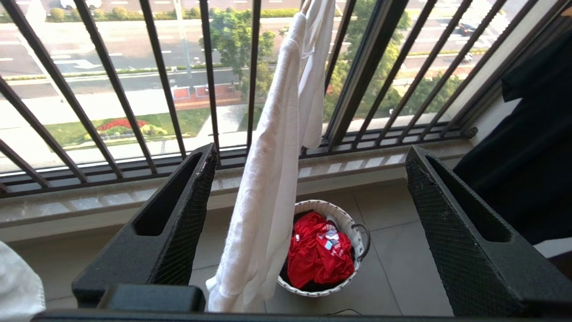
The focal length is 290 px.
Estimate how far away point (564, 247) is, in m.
1.315
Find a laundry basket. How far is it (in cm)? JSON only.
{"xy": [322, 207], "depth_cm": 119.2}
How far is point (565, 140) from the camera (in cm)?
70.3
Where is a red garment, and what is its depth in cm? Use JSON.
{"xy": [320, 264], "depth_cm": 103.7}
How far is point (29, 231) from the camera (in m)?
1.117
